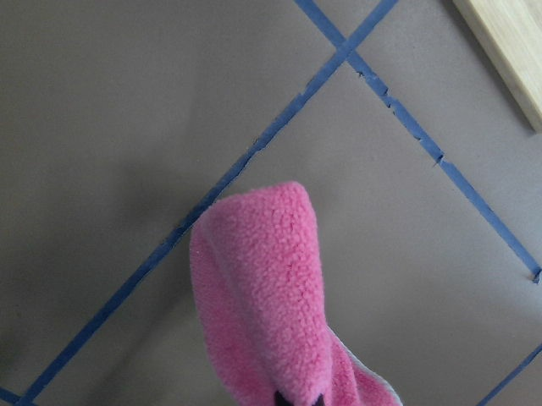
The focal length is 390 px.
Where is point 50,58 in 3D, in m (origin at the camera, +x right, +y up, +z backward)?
(-0.147, 0.097, -0.260)

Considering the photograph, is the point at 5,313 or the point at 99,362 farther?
the point at 99,362

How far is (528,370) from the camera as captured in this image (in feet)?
1.457

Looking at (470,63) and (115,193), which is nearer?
(115,193)

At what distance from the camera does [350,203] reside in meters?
0.336

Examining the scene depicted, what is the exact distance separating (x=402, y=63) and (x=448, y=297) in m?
0.229

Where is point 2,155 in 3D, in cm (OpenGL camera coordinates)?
(-18.6, 3.5, -27.3)

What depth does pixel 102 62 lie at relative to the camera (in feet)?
0.876

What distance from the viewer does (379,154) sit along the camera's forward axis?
0.327 metres

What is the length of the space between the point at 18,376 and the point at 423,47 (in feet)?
1.381

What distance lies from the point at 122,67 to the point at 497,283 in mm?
393

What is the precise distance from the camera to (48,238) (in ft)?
0.968

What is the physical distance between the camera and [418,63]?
0.310 m

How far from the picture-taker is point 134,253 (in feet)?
1.021

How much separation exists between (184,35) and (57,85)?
0.303 ft

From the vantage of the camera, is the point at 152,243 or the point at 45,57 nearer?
the point at 45,57

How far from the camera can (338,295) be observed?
1.188 feet
